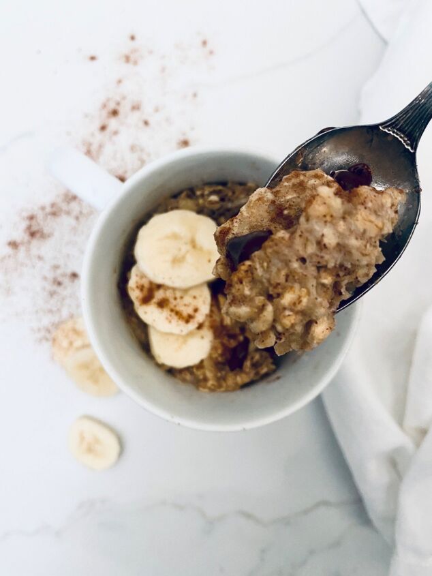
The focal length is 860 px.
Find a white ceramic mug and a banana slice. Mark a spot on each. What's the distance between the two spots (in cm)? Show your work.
White ceramic mug: pixel (112, 317), depth ≈ 32.5 cm
Banana slice: pixel (177, 249), depth ≈ 33.3 cm
Difference in the image plane ≈ 3.5 cm
Depth difference = 33.3 − 32.5 = 0.8 cm
Total distance = √(difference in the image plane² + depth difference²) = √(3.5² + 0.8²) = 3.6 cm
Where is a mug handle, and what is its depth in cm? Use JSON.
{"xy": [84, 177], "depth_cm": 31.6}
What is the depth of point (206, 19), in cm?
37.4
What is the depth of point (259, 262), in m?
0.265
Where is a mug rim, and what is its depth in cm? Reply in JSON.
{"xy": [114, 369], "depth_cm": 30.6}
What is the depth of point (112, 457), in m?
0.370
